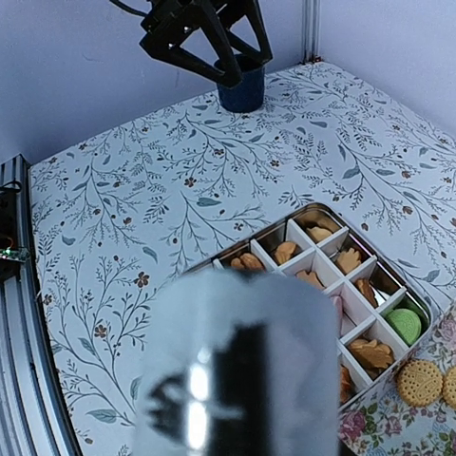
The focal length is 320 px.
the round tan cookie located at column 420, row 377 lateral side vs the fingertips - right
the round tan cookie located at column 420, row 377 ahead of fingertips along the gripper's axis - 102 millimetres
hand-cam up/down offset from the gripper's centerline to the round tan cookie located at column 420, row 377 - down 149 millimetres
